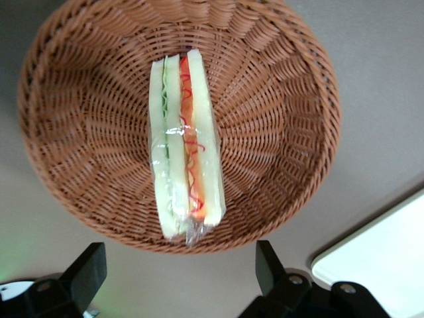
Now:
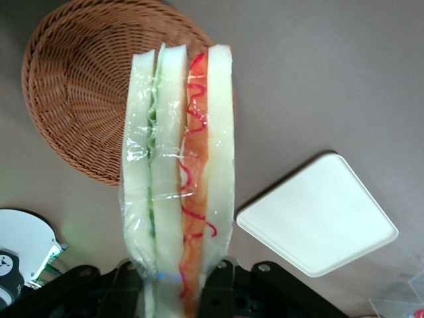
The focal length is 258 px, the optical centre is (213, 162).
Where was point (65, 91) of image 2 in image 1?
[83, 131]
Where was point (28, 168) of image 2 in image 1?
[42, 230]
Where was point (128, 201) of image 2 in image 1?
moved
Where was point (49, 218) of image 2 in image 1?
hidden
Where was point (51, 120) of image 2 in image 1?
[66, 175]
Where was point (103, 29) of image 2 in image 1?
[135, 33]
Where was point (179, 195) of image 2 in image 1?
moved
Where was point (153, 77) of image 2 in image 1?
moved
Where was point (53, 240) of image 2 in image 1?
hidden
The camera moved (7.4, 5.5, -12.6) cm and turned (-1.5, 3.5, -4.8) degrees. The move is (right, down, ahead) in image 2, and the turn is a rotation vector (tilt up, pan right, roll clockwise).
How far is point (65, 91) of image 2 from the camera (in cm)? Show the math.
Match in image 1: (83, 131)
Lens distortion: small
With the camera's turn undone = (83, 131) rotated by (1.5, -3.5, 4.8) degrees = (66, 111)
Shift in y = 111 − 91 = 20 px
Pixels from centre = 111 − 162 = -51 px
Depth = (focal length × move down − pixels from centre × move ahead) ÷ shift = (258 × 5.5 − (-51) × (-12.6)) ÷ 20 = (1419 − 642.6) ÷ 20 = 776.4 ÷ 20 = 38.8 cm
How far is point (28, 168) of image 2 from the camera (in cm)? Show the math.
Match in image 1: (42, 230)
Lens distortion: small
With the camera's turn undone = (42, 230) rotated by (1.5, -3.5, 4.8) degrees = (14, 210)
Shift in y = 210 − 168 = 42 px
Pixels from centre = 210 − 162 = 48 px
Depth = (focal length × move down − pixels from centre × move ahead) ÷ shift = (258 × 5.5 − 48 × (-12.6)) ÷ 42 = (1419 − (-604.8)) ÷ 42 = 2023.8 ÷ 42 = 48.2 cm
